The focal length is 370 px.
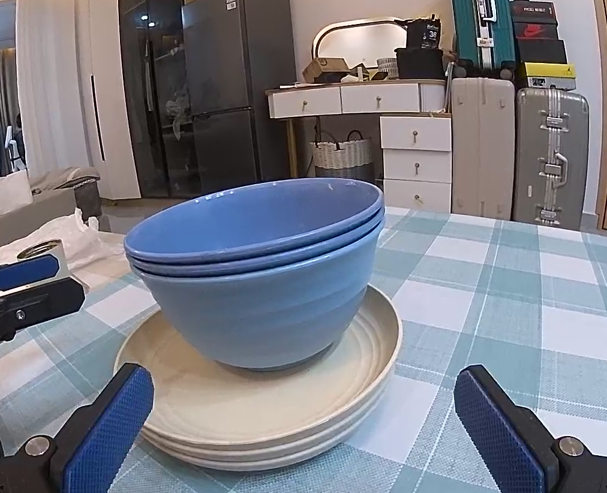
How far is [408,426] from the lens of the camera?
0.229 metres

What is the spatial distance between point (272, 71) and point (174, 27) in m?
0.970

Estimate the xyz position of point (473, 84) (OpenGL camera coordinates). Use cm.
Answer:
(85.5, 82.8, -158.1)

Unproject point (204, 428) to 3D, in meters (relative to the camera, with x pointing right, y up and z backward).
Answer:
(-0.067, -0.123, -0.221)

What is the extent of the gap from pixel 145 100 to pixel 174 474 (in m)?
3.239

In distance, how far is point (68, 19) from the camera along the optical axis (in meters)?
2.601

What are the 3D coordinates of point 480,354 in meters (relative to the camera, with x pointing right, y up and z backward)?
(0.160, -0.095, -0.292)

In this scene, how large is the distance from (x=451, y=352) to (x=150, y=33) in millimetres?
3238

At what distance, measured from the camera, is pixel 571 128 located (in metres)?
1.378

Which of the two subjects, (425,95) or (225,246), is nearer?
(225,246)

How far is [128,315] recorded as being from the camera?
404 millimetres

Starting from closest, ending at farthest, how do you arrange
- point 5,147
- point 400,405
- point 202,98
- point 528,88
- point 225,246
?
point 400,405 → point 225,246 → point 528,88 → point 202,98 → point 5,147

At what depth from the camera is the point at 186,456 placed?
0.603 feet

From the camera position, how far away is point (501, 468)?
68 millimetres

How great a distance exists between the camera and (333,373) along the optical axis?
27.3 cm

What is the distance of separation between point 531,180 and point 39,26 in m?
4.213

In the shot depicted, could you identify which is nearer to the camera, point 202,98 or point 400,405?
point 400,405

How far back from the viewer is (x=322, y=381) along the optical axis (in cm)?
26.7

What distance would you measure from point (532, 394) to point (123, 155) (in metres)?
3.575

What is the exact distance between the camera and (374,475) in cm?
19.4

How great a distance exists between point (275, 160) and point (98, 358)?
2245 mm

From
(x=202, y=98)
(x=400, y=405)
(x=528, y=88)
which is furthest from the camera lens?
(x=202, y=98)
